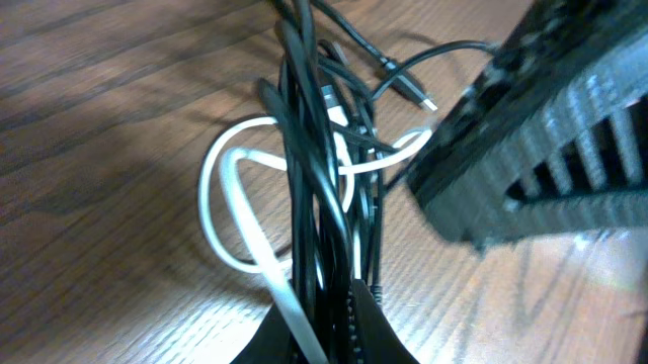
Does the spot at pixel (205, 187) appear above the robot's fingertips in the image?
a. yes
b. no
a. yes
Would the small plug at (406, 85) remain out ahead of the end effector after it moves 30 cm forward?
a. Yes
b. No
b. No
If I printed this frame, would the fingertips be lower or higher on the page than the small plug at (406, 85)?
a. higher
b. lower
b. lower
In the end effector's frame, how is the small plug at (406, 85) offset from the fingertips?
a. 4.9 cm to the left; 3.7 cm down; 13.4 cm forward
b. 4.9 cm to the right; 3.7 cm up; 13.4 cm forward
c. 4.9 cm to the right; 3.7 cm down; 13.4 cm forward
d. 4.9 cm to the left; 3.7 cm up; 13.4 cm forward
b. 4.9 cm to the right; 3.7 cm up; 13.4 cm forward
